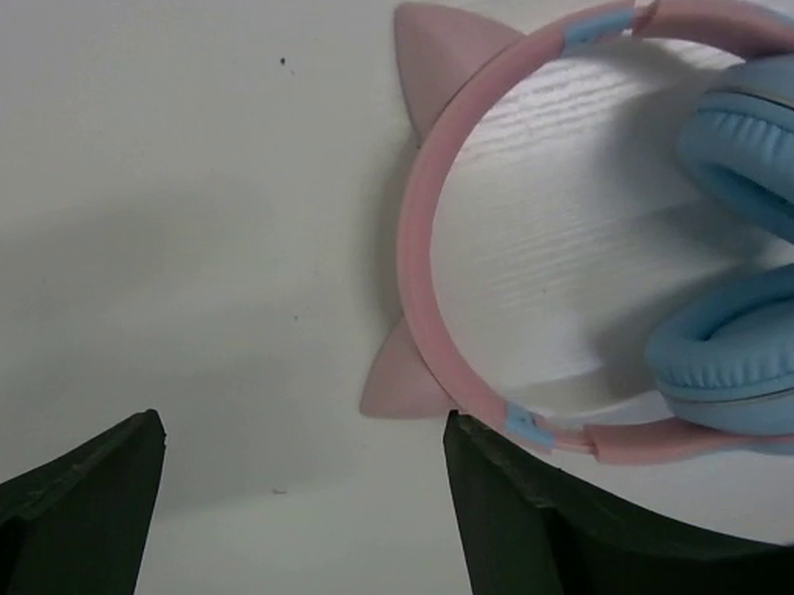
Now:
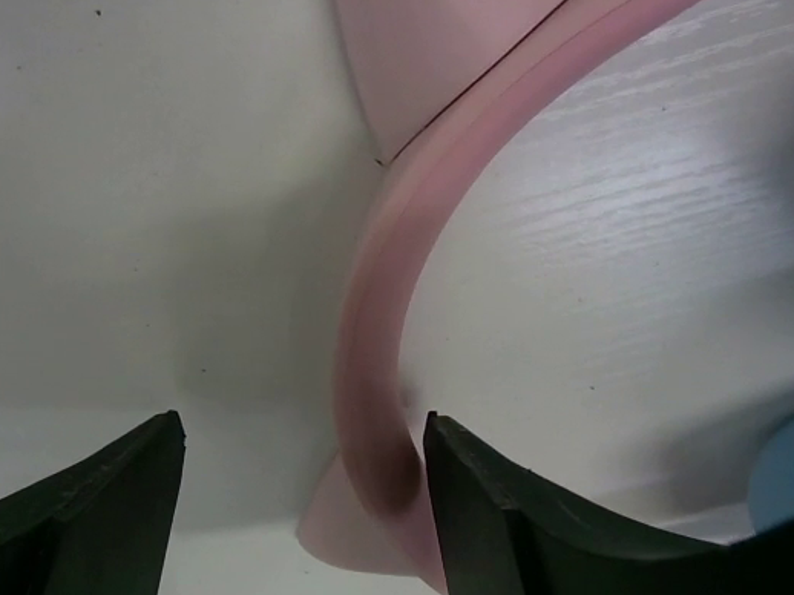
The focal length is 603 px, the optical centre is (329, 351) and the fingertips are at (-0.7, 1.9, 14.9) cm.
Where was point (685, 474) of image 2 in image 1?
[612, 364]
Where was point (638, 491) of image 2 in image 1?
[583, 379]
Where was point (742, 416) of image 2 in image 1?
[640, 316]
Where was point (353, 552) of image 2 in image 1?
[405, 411]
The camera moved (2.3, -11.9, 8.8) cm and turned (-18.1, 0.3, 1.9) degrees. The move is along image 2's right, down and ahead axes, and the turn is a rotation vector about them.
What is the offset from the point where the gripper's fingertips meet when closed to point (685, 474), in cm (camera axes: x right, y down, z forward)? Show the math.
In image 1: (612, 364)
Lens distortion: small
Without the rotation = (612, 364) rotated by (18.1, -0.3, -1.9) degrees = (618, 158)
Parallax in y = 158 - 474 = -316 px
Pixels from centre = 158 - 351 = -193 px
Depth = (focal length * move down - pixels from centre * move ahead) / parallax = (603 * (-11.9) - (-193) * 8.8) / (-316) = (-7175.7 - (-1698.4)) / (-316) = -5477.3 / (-316) = 17.3 cm
Right of the camera ~ 10.4 cm
Down from the camera ~ 3.6 cm
Offset = (right, down, depth) - fingertips = (10.4, 3.6, 17.3) - (-0.7, 1.9, 14.9) = (11.1, 1.7, 2.4) cm
Between the fingers? no
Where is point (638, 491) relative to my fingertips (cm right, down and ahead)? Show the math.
In image 1: (583, 379)
Lens distortion: small
Without the rotation = (583, 379) rotated by (18.1, -0.3, -1.9) degrees = (587, 176)
Parallax in y = 176 - 491 = -315 px
Pixels from centre = 176 - 351 = -175 px
Depth = (focal length * move down - pixels from centre * move ahead) / parallax = (603 * (-11.9) - (-175) * 8.8) / (-315) = (-7175.7 - (-1540)) / (-315) = -5635.7 / (-315) = 17.9 cm
Right of the camera = (x - centre x) * depth / focal length = (638 - 329) * 17.9 / 603 = 9.2 cm
Down from the camera = (y - centre y) * depth / focal length = (491 - 351) * 17.9 / 603 = 4.2 cm
Offset = (right, down, depth) - fingertips = (9.2, 4.2, 17.9) - (-0.7, 1.9, 14.9) = (9.9, 2.3, 3.0) cm
Between the fingers? no
